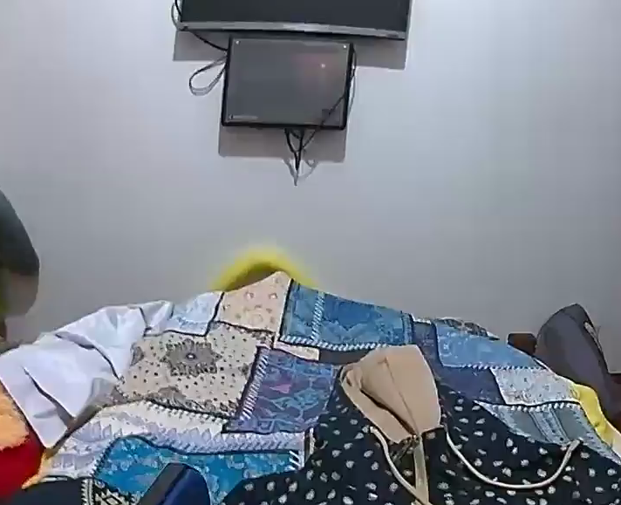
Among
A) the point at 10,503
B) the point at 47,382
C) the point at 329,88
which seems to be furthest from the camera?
the point at 329,88

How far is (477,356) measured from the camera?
3.215 ft

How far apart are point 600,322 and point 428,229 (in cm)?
84.8

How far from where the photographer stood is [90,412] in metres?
0.778

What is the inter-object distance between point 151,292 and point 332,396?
1.252 m

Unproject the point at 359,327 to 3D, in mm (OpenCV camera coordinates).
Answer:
(98, 150, 1065)

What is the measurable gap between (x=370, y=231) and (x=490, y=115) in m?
0.597

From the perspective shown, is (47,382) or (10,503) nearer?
(10,503)

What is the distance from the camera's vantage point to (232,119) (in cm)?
169.6

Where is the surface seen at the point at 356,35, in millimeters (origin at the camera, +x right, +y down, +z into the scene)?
(122, -718, 1667)

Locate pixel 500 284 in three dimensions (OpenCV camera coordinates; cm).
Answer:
(70.5, 11.5, 190.8)

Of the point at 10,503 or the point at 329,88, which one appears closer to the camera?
the point at 10,503

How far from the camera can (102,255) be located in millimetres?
1836

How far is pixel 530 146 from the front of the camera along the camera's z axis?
1.808 metres

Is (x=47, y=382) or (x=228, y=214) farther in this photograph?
(x=228, y=214)

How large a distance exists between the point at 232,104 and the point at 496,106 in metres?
0.910

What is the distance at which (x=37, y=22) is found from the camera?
65.60 inches

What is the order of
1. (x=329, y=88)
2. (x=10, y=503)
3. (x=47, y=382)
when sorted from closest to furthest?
(x=10, y=503)
(x=47, y=382)
(x=329, y=88)

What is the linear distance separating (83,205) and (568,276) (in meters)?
1.839

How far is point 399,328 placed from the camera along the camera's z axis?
106.1cm

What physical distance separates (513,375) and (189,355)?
57.1cm

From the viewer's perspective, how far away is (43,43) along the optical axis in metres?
1.683

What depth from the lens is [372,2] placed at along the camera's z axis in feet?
5.373
